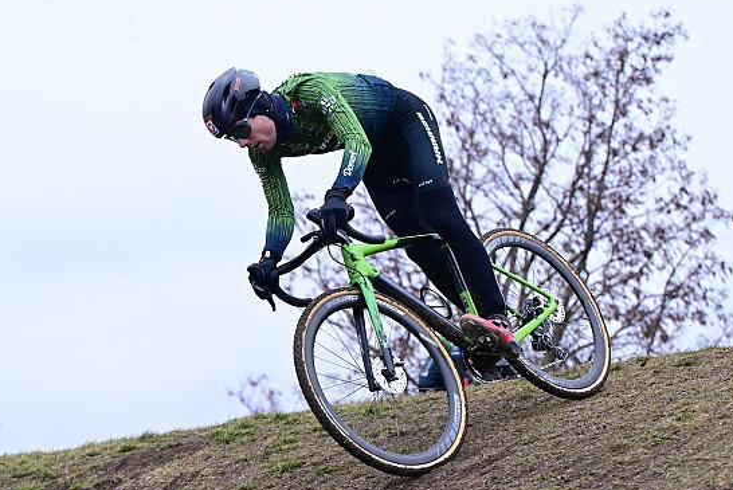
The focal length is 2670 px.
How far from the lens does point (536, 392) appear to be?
1821 cm

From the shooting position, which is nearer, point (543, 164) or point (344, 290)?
point (344, 290)

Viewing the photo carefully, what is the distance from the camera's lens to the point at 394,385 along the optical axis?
1451cm

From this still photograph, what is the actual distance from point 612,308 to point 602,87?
5019mm

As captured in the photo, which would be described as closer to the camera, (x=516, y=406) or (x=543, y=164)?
(x=516, y=406)

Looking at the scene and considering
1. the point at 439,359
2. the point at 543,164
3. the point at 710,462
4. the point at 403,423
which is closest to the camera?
the point at 710,462

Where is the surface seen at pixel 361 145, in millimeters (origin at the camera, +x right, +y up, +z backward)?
(-26, 540, -14503)

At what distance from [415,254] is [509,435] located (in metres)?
1.26

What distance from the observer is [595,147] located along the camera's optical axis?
56.0 meters

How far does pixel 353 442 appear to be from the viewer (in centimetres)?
1372

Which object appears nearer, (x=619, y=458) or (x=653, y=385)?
(x=619, y=458)

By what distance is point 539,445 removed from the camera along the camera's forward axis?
595 inches

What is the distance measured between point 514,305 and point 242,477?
2.34 meters

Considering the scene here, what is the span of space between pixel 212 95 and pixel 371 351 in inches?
64.3

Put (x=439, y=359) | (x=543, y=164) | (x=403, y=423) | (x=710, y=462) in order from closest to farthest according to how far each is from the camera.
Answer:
(x=710, y=462) → (x=439, y=359) → (x=403, y=423) → (x=543, y=164)

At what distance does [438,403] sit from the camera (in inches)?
757

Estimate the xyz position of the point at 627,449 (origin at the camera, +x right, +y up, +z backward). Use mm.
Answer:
(1372, -1072, -14002)

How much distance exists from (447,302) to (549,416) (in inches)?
38.8

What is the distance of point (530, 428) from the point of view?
1602cm

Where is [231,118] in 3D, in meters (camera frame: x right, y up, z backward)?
(-0.73, 0.68, -14.45)

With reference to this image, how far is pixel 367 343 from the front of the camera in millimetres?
14436

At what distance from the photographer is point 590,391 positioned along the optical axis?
17080 millimetres

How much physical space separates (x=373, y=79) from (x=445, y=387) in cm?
193
